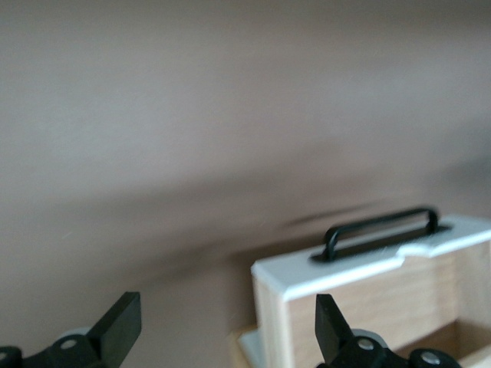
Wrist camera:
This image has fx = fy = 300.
The gap between the jaw tips and the handle is about twenty-one centimetres.
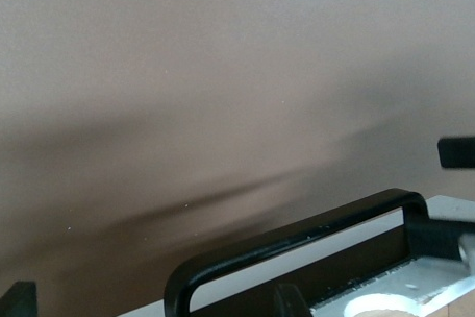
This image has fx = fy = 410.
The gap between the jaw tips and the handle near (205, 267) is about three centimetres.
